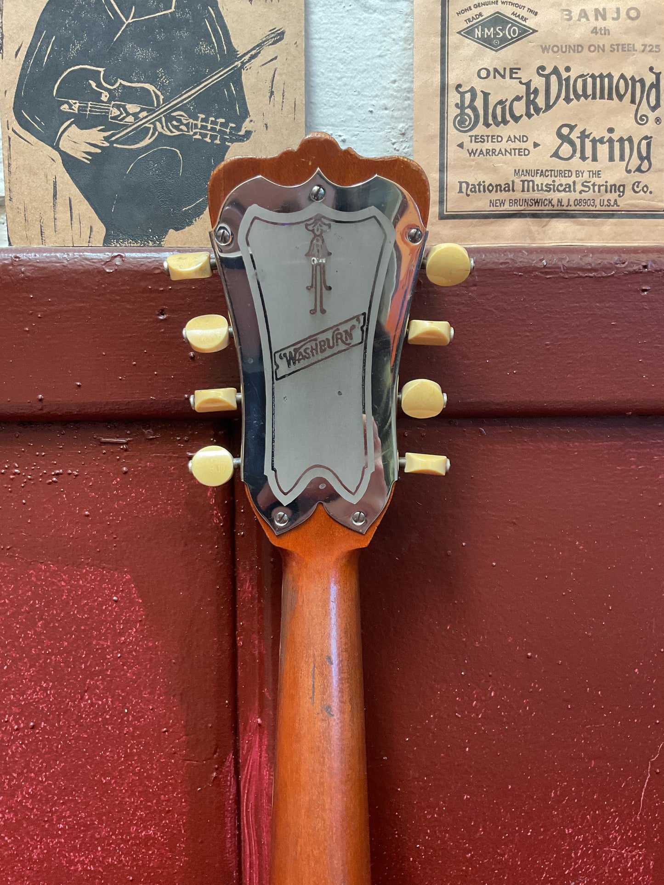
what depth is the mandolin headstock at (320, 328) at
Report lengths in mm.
approx. 274 millimeters
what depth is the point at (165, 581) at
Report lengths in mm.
approx. 324 millimeters
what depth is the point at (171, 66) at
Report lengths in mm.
approx. 359 millimeters
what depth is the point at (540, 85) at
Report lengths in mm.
approx. 355 millimeters
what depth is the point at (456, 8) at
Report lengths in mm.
approx. 355 millimeters
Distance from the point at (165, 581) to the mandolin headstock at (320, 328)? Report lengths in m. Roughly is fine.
approx. 0.13 meters
